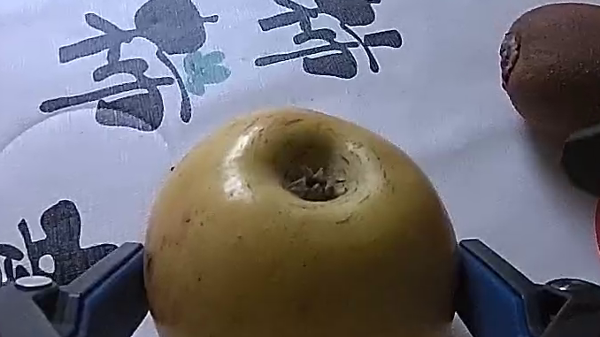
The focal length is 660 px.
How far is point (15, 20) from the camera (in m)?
0.265
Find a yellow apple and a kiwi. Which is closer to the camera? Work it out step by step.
Yellow apple: at (301, 248), depth: about 11.5 cm
Kiwi: at (576, 65), depth: about 18.7 cm
Comparison: 11.5 < 18.7
Closer: yellow apple
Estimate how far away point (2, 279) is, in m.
0.185
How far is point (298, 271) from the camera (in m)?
0.114
